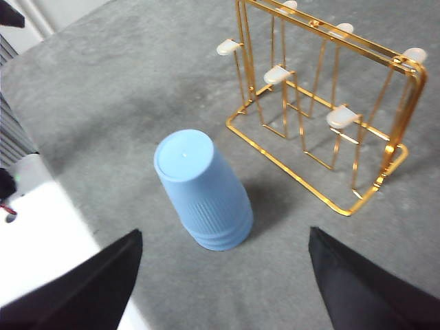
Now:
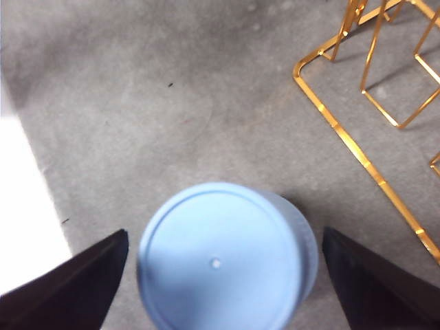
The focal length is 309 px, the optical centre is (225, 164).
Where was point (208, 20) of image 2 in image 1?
[174, 107]
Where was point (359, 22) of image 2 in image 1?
[256, 94]
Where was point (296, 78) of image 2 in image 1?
[228, 126]
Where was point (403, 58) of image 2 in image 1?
[282, 107]
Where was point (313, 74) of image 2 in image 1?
[237, 122]
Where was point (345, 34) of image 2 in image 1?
[250, 101]
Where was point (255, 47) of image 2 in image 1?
[203, 116]
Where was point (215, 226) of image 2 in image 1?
[182, 144]
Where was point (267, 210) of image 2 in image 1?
[200, 134]
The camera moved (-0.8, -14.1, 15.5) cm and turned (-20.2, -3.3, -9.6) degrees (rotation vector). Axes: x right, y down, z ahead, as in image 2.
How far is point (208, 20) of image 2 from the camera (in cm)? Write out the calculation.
Match in image 1: (174, 107)
Lens distortion: small
Corrected for the turn = (174, 107) rotated by (20.2, 3.3, 9.6) degrees = (208, -25)
Shift in y = -25 - 20 = -45 px
Pixels from centre = -25 - 164 = -189 px
Depth = (focal length * move down - pixels from centre * move ahead) / shift = (309 * (-14.1) - (-189) * 15.5) / (-45) = (-4356.9 - (-2929.5)) / (-45) = -1427.4 / (-45) = 31.7 cm
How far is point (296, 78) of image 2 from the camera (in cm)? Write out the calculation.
Match in image 1: (228, 126)
Lens distortion: small
Corrected for the turn = (228, 126) rotated by (20.2, 3.3, 9.6) degrees = (264, 8)
Shift in y = 8 - 78 = -70 px
Pixels from centre = 8 - 164 = -156 px
Depth = (focal length * move down - pixels from centre * move ahead) / shift = (309 * (-14.1) - (-156) * 15.5) / (-70) = (-4356.9 - (-2418)) / (-70) = -1938.9 / (-70) = 27.7 cm
